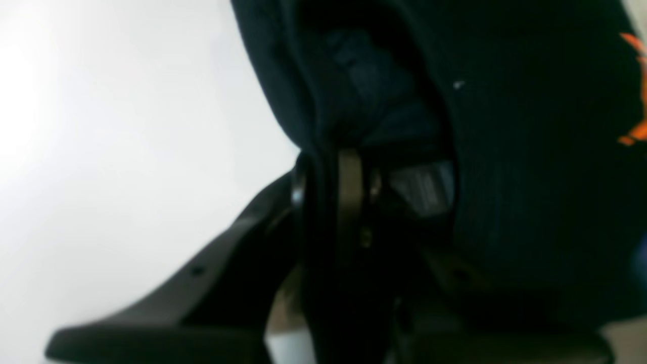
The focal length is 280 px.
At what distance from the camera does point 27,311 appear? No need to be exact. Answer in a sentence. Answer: Point 27,311 has a depth from the camera of 9 centimeters.
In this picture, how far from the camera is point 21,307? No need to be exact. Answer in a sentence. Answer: The image puts point 21,307 at a depth of 9 centimeters.
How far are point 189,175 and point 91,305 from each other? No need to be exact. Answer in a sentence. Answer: The 3D distance between point 189,175 and point 91,305 comes to 6 centimeters.
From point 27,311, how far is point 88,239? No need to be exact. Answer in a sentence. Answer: distance from point 27,311 to point 88,239 is roughly 3 centimeters
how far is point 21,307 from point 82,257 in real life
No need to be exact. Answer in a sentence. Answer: In the real scene, point 82,257 and point 21,307 are separated by 3 centimeters, point to point.
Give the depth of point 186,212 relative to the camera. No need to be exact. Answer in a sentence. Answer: Point 186,212 appears at a camera distance of 10 centimeters.
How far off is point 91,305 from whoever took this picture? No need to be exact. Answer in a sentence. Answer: The image puts point 91,305 at a depth of 10 centimeters.
